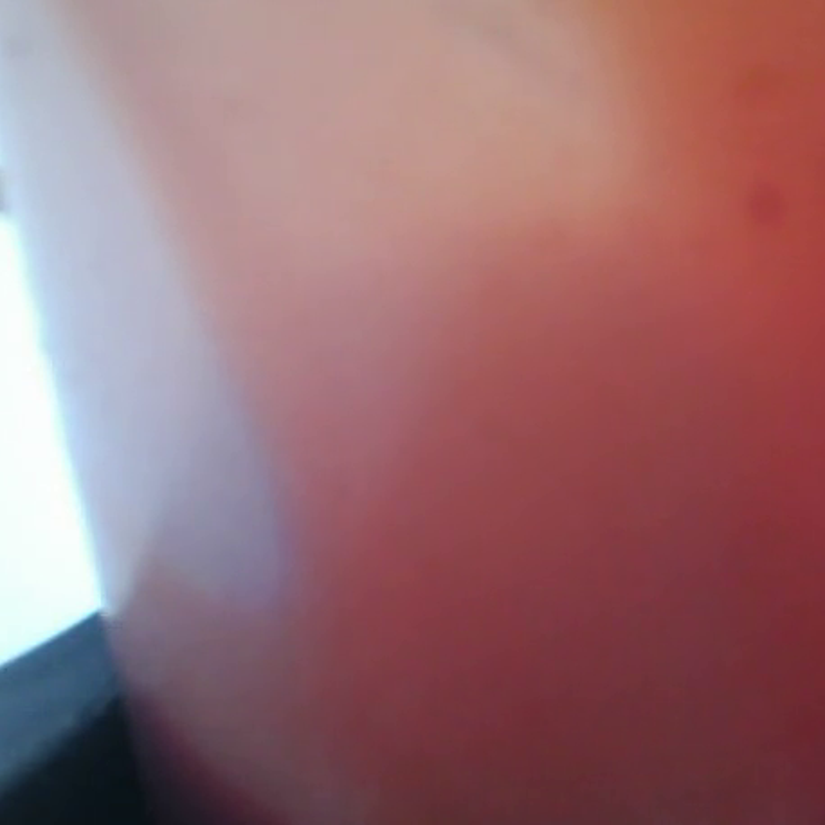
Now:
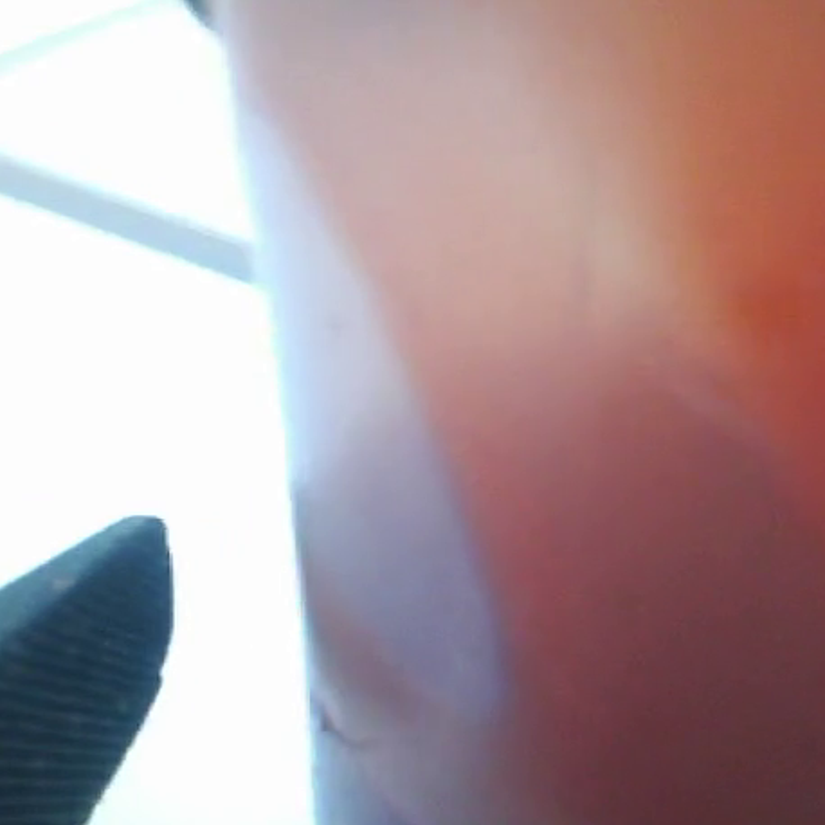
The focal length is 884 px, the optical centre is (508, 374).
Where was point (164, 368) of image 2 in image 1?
out of view
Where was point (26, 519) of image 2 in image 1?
out of view
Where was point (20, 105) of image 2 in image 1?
out of view
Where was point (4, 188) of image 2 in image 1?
out of view
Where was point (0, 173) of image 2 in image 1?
out of view
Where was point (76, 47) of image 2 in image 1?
out of view
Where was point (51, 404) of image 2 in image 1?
out of view
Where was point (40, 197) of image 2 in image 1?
out of view
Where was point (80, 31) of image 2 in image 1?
out of view
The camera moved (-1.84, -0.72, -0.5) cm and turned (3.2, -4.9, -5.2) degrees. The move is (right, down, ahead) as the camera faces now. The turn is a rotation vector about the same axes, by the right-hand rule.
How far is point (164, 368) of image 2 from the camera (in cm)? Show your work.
Same point in image 1: out of view, so can't triangulate
Estimated depth ≈ 22.6 cm
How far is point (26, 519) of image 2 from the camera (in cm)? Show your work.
Same point in image 1: out of view, so can't triangulate
Estimated depth ≈ 18.6 cm
